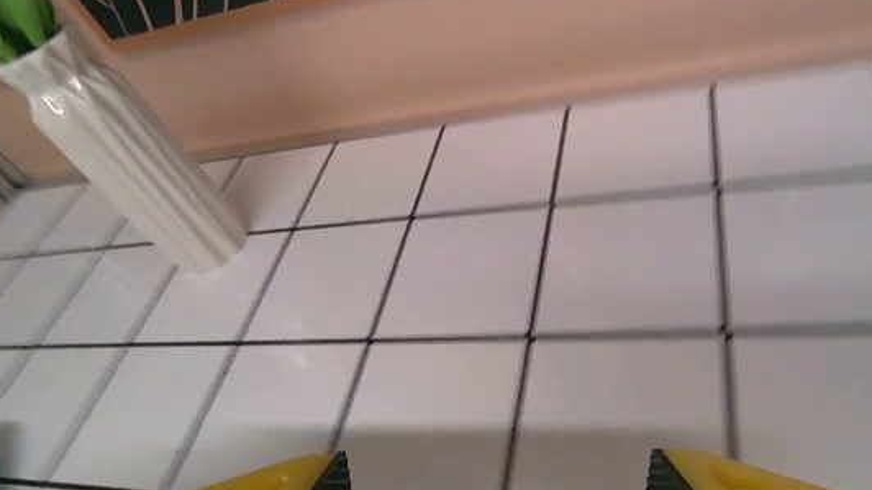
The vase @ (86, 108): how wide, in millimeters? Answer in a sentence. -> The vase @ (86, 108) is approximately 58 millimeters in width.
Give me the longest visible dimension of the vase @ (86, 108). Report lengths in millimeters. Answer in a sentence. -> Along its longest axis, the vase @ (86, 108) measures 180 millimeters.
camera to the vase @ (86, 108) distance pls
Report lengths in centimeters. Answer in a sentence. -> The vase @ (86, 108) sits 38 centimeters from the camera.
